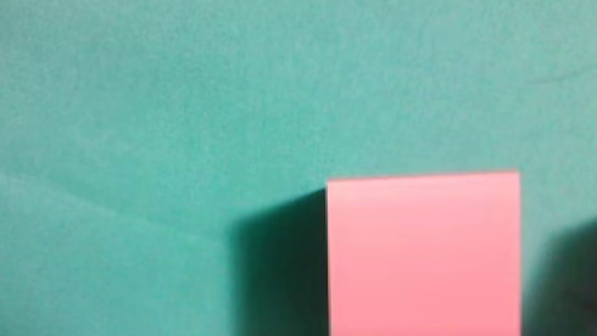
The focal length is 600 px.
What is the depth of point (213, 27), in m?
0.133
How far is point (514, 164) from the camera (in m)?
0.124
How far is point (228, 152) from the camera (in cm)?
13.4
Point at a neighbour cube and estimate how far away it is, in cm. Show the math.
Location: (424, 264)
Edge pixels: (328, 263), (520, 263)
Apparent span = 520 − 328 = 192 px
True span ≈ 3.1 cm
Depth = focal length × true span / apparent span = 600 × 3.1 / 192 = 9.7 cm
